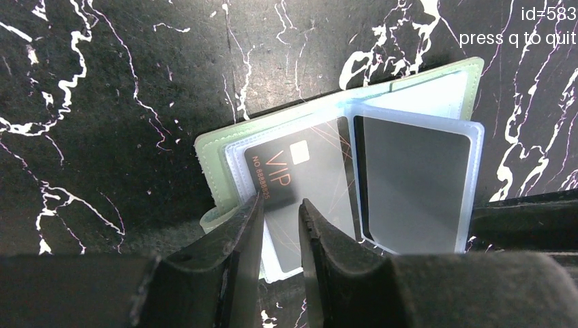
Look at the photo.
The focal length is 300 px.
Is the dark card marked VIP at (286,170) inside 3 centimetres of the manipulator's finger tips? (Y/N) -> Y
